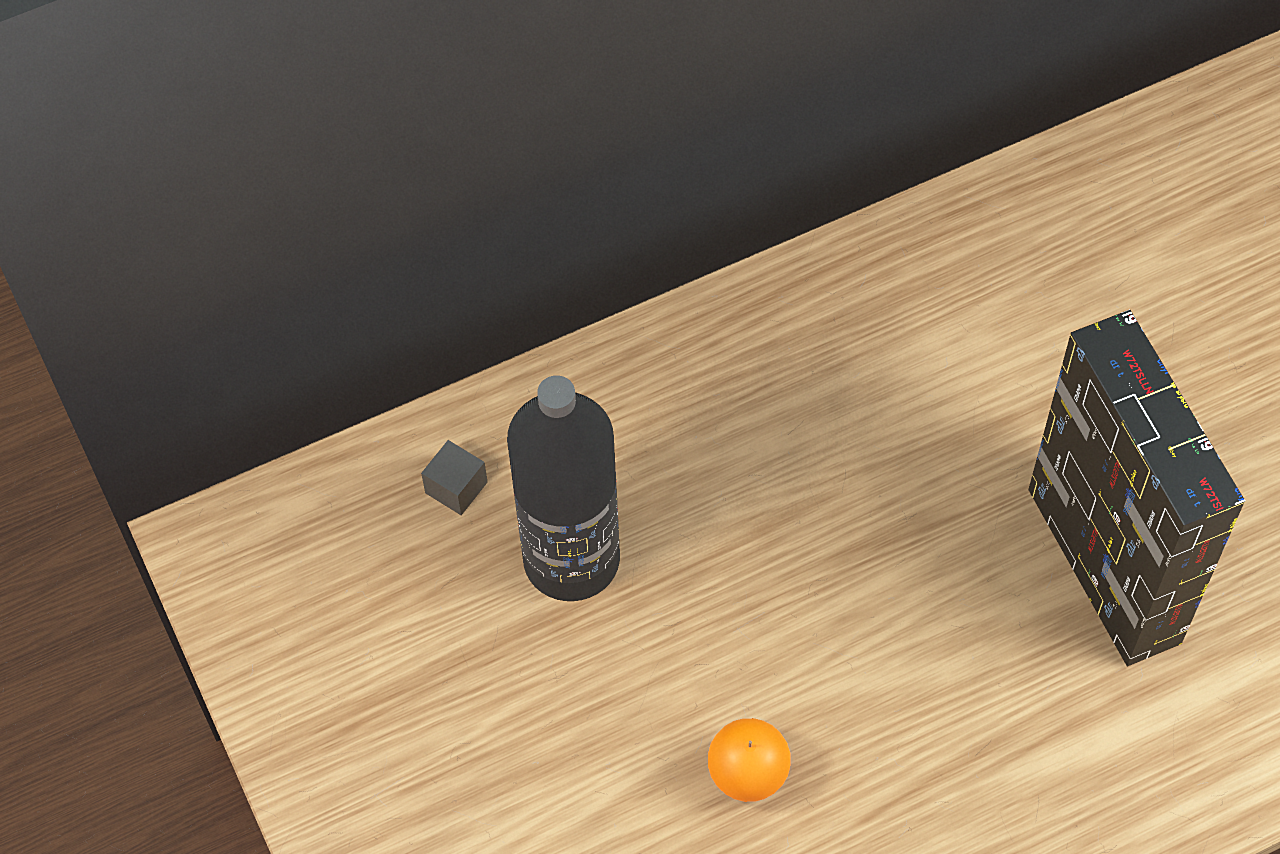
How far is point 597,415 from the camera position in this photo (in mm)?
2070

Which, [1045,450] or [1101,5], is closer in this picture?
[1045,450]

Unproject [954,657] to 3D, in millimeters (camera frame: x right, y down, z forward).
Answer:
(278, 204, 2240)

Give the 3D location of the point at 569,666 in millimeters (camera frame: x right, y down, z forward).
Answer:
(-62, 212, 2242)

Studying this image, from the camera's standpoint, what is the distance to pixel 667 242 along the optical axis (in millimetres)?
2592

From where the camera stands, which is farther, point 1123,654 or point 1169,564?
point 1123,654

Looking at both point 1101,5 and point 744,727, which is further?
point 1101,5

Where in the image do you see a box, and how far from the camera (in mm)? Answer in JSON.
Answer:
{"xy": [1132, 488], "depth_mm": 2057}

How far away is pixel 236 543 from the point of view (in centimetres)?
230.3

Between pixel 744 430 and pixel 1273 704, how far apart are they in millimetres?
533

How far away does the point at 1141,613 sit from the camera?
7.040 feet

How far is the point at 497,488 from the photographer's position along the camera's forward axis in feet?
7.63

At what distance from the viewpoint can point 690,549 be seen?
2.29 meters

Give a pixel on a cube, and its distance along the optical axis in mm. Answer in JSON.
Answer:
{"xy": [454, 477], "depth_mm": 2285}

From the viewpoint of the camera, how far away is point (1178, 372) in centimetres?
237.1

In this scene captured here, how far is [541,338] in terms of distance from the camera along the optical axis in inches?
103.81

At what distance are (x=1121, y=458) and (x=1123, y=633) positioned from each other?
22.0cm

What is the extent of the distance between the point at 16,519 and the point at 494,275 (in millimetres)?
1032

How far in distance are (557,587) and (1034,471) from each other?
17.36 inches
